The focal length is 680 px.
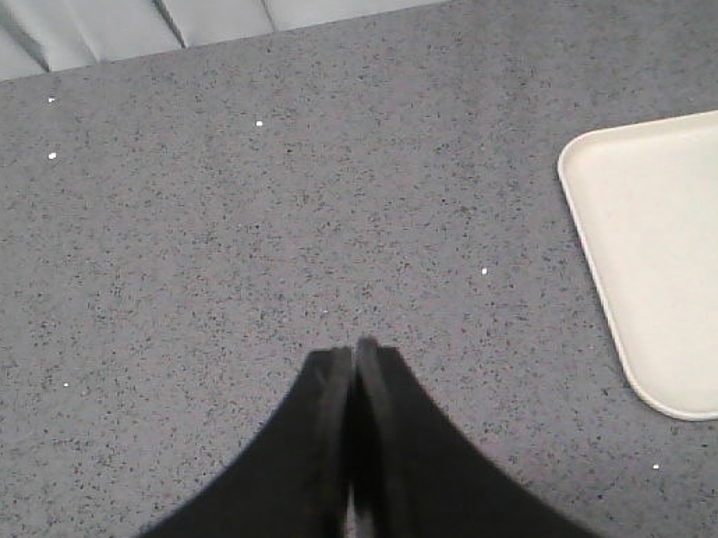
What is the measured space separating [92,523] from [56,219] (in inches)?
9.95

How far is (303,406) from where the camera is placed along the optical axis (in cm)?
9.9

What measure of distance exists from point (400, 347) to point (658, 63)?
0.316 metres

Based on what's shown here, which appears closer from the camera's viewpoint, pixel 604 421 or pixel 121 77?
pixel 604 421

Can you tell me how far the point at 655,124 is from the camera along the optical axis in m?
0.496

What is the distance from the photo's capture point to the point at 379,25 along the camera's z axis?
626mm

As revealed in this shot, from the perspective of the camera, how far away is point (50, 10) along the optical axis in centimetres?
61.1

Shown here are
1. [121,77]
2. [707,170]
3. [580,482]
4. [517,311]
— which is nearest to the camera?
[580,482]

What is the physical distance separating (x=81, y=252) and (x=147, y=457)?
0.184 metres

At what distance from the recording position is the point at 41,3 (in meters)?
0.605

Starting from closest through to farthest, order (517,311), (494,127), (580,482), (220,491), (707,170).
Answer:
(220,491) → (580,482) → (517,311) → (707,170) → (494,127)

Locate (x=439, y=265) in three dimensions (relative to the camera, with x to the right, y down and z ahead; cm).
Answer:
(5.6, -0.3, 47.6)

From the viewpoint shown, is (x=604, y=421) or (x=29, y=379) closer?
(x=604, y=421)

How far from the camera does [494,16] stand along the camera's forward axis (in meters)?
0.608

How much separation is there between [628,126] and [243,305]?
0.307 m

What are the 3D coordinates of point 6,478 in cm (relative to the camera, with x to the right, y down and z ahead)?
(-22.4, 13.3, 44.3)

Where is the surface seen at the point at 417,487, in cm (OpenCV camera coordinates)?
(0.6, 2.4, 7.6)

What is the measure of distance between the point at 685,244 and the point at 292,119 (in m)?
0.319

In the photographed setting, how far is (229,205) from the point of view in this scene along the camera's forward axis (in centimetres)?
53.6

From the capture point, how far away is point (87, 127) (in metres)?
0.612

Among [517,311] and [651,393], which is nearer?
[651,393]

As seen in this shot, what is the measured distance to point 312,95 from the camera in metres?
0.589

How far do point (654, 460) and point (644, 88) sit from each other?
29.2 centimetres
